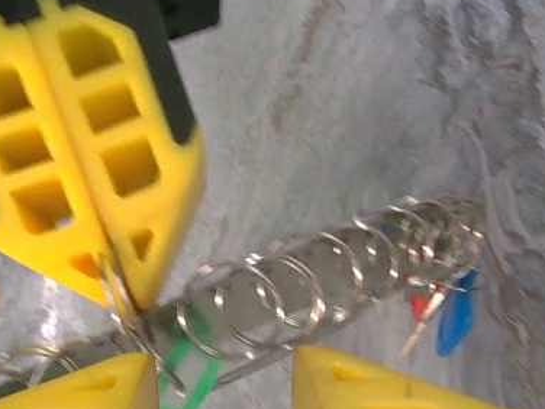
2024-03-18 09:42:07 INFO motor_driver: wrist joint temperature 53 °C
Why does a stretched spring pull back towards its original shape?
Stretching stores elastic energy in the spring, and its elastic material exerts a force that pulls it back.
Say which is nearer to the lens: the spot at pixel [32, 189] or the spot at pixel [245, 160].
The spot at pixel [32, 189]
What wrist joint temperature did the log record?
The log recorded a wrist joint temperature of 53 °C.
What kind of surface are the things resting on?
A grey, marbled surface
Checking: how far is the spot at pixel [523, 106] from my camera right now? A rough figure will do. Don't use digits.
Three hundred twenty-two millimetres
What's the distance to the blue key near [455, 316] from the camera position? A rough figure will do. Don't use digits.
Two hundred sixty millimetres
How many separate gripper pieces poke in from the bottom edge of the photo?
Two
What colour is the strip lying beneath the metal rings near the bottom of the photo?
The strip is green.
